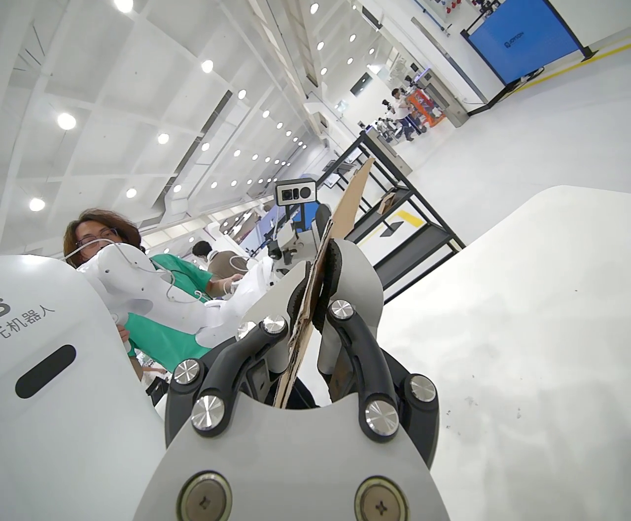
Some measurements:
i need the depth for the point at 228,64
(Unit: m) Number only.
3.97

Does the point at 137,101 or the point at 419,283 sit farther from the camera?
point at 137,101

Estimate depth: the point at 444,109. (Unit: m) Number only.
3.45

Is the separation between the point at 124,92 and the camera under 5.2 m? Answer yes or no.
yes

I'd like the distance from the camera to the point at 524,126. (Unit: m) Number only.
2.04

How far away does the point at 351,102 sit from the point where this was shot (m)? Number only.
5.25

